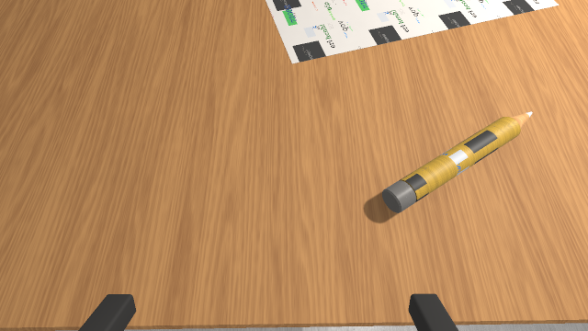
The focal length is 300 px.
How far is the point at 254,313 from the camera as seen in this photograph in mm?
180

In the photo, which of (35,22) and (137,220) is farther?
(35,22)

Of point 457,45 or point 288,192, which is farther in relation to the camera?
point 457,45

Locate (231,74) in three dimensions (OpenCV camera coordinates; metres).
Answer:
(-0.055, -0.079, 0.260)

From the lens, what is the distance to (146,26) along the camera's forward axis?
0.928 ft

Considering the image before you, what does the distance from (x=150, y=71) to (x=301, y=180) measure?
0.545 ft

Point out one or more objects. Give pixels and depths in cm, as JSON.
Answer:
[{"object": "marker", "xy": [452, 163], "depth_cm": 20.7}]

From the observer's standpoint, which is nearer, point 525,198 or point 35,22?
point 525,198

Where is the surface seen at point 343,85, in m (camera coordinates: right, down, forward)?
(0.043, -0.070, 0.259)

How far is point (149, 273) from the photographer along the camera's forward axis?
18.8 centimetres

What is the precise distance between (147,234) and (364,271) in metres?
0.145

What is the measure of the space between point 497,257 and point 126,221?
0.823ft

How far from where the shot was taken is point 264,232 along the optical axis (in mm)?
201

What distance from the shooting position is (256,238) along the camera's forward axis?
19.9 centimetres

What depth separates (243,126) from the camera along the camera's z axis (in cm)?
23.7

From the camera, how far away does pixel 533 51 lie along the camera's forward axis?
28.3 centimetres

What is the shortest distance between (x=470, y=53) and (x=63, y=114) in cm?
35.9

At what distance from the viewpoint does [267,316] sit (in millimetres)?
179
